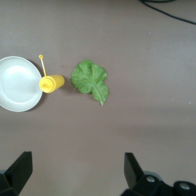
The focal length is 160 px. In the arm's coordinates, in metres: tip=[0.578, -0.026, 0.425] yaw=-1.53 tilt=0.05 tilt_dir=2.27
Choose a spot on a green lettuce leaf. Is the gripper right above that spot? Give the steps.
Green lettuce leaf: pixel (90, 79)
Where the gripper would land: (90, 97)
Gap right in the picture ≈ 0.000 m
Gap up in the picture ≈ 0.067 m
Picture right, in the arm's axes = (cos(yaw), sin(yaw)) = (cos(-1.53), sin(-1.53)) = (0.041, -0.999)
Picture up, in the arm's axes = (-sin(yaw), cos(yaw)) = (0.999, 0.041)
Move = gap right · picture right + gap up · picture up = 0.000 · (0.041, -0.999) + 0.067 · (0.999, 0.041) = (0.067, 0.003) m
Goal = tip + move = (0.578, -0.026) + (0.067, 0.003) = (0.645, -0.023) m
Distance to move = √(0.067² + 0.003²) = 0.067 m
Lined up (within 0.02 m)? 0.067 ≥ 0.02, so no
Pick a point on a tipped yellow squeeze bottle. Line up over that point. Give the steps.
Tipped yellow squeeze bottle: pixel (52, 83)
Where the gripper would land: (90, 97)
Gap right in the picture ≈ -0.100 m
Gap up in the picture ≈ 0.062 m
Picture right, in the arm's axes = (cos(yaw), sin(yaw)) = (cos(-1.53), sin(-1.53)) = (0.041, -0.999)
Picture up, in the arm's axes = (-sin(yaw), cos(yaw)) = (0.999, 0.041)
Move = gap right · picture right + gap up · picture up = -0.100 · (0.041, -0.999) + 0.062 · (0.999, 0.041) = (0.058, 0.102) m
Goal = tip + move = (0.578, -0.026) + (0.058, 0.102) = (0.636, 0.076) m
Distance to move = √(0.058² + 0.102²) = 0.117 m
Lined up before moving (within 0.02 m)? 0.117 ≥ 0.02, so no
